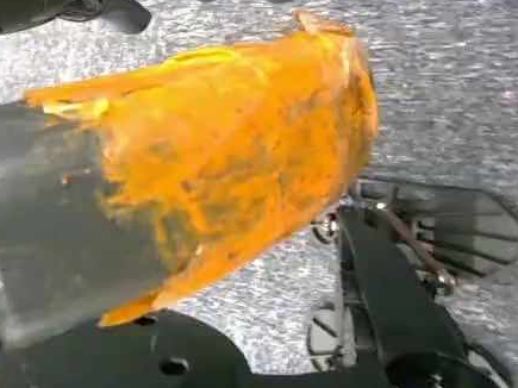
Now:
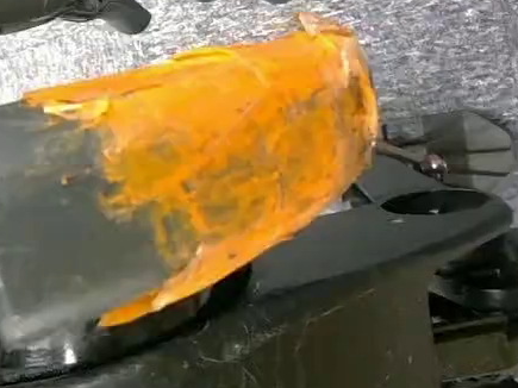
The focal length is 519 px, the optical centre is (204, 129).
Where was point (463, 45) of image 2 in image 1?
[494, 126]
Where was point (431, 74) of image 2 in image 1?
[455, 145]
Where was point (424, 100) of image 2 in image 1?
[442, 170]
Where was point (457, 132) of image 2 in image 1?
[468, 210]
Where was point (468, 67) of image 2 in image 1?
[494, 148]
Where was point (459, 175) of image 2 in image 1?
[460, 253]
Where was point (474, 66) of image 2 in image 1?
[500, 148]
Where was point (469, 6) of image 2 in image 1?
[509, 88]
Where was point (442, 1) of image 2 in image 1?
[482, 76]
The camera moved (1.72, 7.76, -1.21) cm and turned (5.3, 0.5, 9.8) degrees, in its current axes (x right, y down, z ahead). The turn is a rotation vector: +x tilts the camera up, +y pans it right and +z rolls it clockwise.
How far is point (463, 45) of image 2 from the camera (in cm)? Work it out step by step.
Same point in image 1: (494, 126)
Lens distortion: small
Corrected for the turn = (494, 126) rotated by (-5.3, -0.5, -9.8) degrees = (487, 125)
Parallax in y = 125 − 45 = 80 px
Pixels from centre = 125 − 129 = -4 px
Depth = (focal length × move down − pixels from centre × move ahead) / parallax = (519 × 7.76 − (-4) × (-1.21)) / 80 = (4027.44 − 4.84) / 80 = 4022.6 / 80 = 50.3 cm
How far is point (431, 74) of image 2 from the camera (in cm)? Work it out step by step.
Same point in image 1: (455, 145)
Lens distortion: small
Corrected for the turn = (455, 145) rotated by (-5.3, -0.5, -9.8) degrees = (453, 150)
Parallax in y = 150 − 74 = 76 px
Pixels from centre = 150 − 129 = 21 px
Depth = (focal length × move down − pixels from centre × move ahead) / parallax = (519 × 7.76 − 21 × (-1.21)) / 76 = (4027.44 − (-25.41)) / 76 = 4052.85 / 76 = 53.3 cm
